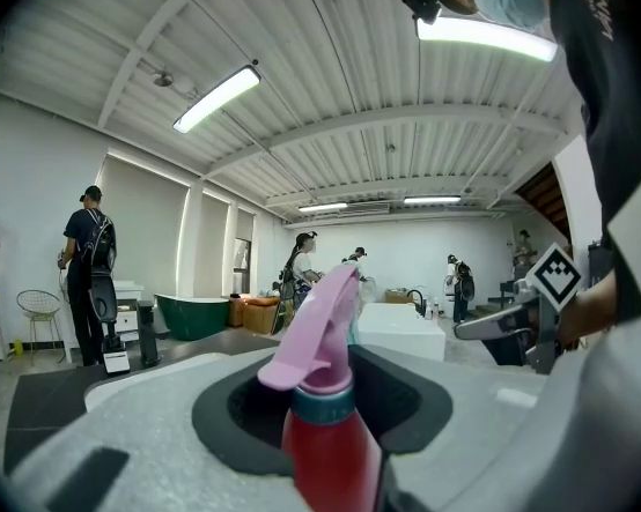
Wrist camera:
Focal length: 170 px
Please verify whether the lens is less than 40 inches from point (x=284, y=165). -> No
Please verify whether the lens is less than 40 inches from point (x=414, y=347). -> No
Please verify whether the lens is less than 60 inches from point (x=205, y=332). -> No
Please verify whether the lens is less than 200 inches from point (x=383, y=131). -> Yes
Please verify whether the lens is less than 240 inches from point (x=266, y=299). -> Yes
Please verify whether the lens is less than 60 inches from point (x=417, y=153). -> No
